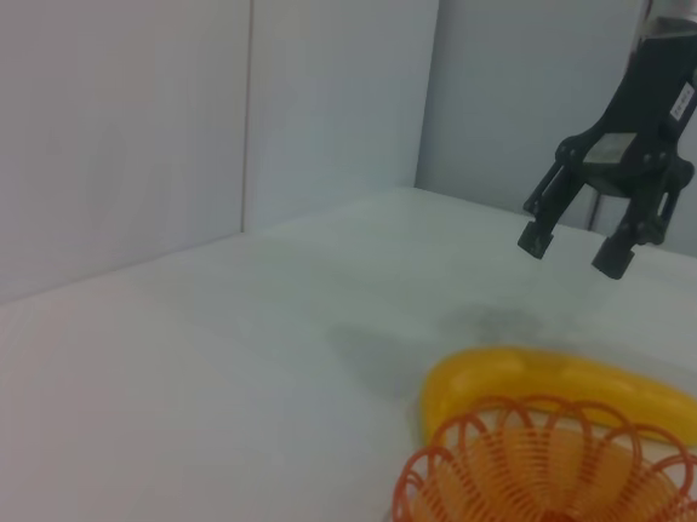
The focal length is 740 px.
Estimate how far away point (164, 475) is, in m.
0.390
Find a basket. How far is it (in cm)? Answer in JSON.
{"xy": [556, 502], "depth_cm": 35.9}
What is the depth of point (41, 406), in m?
0.437
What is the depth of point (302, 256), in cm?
72.7
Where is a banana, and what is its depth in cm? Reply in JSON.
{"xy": [556, 380], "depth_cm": 47.5}
